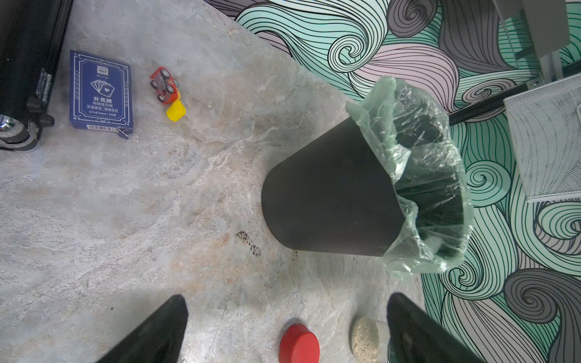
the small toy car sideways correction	18.3 cm to the left.
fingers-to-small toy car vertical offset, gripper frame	7.7 cm up.
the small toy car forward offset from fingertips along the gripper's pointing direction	27.4 cm.
